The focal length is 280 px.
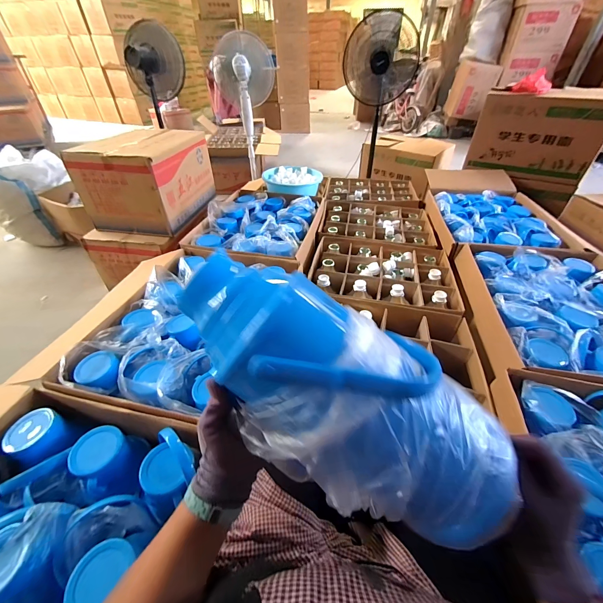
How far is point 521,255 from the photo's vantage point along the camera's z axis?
112.6cm

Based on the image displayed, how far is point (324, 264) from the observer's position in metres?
1.256

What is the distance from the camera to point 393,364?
28.5 cm

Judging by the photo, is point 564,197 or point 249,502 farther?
point 564,197

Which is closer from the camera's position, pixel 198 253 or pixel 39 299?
pixel 198 253

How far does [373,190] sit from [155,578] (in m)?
2.069

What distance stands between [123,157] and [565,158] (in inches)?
95.16

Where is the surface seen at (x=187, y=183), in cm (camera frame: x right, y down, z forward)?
(-59.1, -61.1, 146.9)

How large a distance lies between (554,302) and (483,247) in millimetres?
351

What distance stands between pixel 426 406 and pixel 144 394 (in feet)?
2.142

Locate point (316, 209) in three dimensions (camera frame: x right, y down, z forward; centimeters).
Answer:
(8.4, -49.8, 153.9)

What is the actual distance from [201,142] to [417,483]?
5.999 feet

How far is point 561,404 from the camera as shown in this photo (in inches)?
26.58

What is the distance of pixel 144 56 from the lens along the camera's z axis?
1.906 meters

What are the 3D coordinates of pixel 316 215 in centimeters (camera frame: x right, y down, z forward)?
(7.9, -45.8, 150.0)

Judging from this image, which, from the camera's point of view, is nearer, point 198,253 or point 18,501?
point 18,501

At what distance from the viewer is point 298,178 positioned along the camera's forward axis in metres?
1.762

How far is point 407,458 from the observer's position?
26.1 cm

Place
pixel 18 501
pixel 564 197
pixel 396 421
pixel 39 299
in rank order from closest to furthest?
pixel 396 421 < pixel 18 501 < pixel 39 299 < pixel 564 197

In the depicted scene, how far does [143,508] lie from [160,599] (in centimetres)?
39.7

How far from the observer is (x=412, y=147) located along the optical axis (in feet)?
7.979

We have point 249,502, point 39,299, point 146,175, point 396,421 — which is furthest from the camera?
point 39,299

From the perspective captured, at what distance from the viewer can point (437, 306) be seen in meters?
1.084
